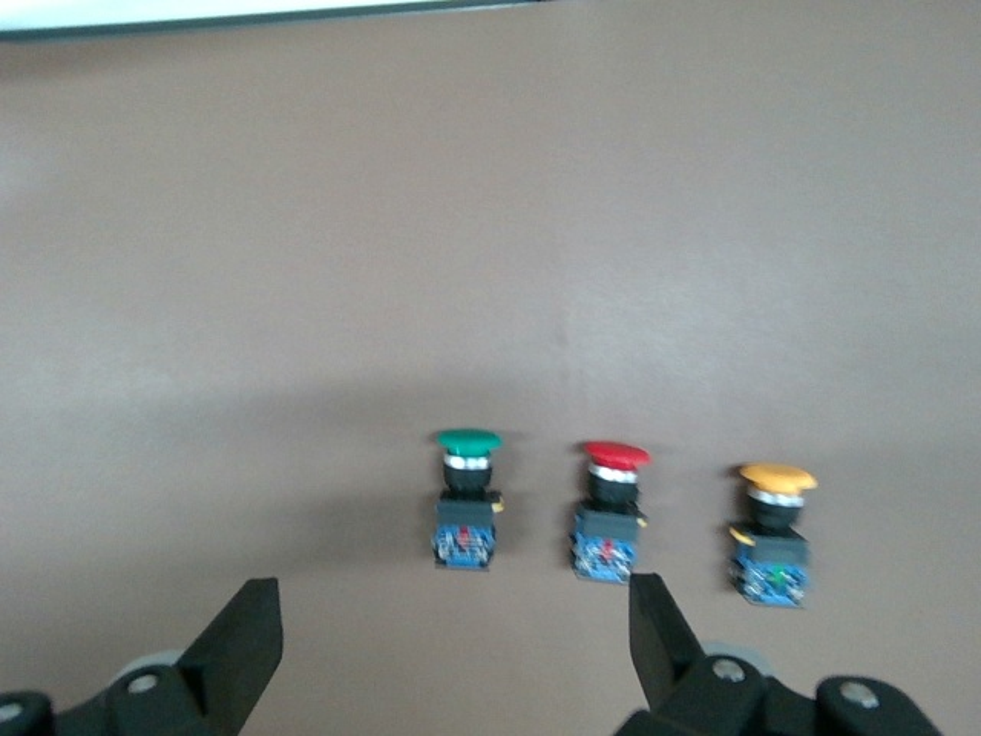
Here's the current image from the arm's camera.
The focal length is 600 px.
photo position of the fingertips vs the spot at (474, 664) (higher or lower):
higher
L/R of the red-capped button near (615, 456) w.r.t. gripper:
right
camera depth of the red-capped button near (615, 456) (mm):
336
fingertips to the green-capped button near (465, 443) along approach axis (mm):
173
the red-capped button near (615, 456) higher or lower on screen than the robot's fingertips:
higher
